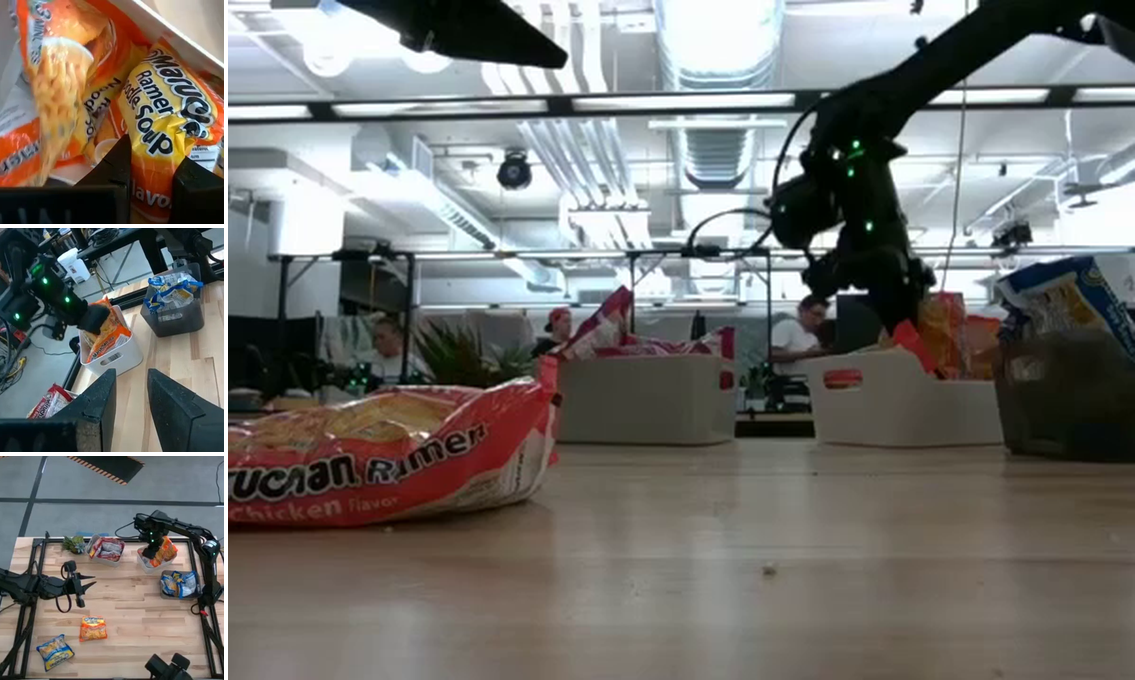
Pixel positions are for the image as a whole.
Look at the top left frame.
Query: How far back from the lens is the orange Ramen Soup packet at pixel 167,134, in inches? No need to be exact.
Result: 3 inches
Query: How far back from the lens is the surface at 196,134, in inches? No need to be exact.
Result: 4 inches
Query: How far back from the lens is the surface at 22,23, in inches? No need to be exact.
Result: 3 inches
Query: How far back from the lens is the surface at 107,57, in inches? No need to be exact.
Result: 5 inches
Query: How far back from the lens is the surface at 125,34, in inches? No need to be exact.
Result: 5 inches
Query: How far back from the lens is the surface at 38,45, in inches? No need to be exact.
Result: 4 inches
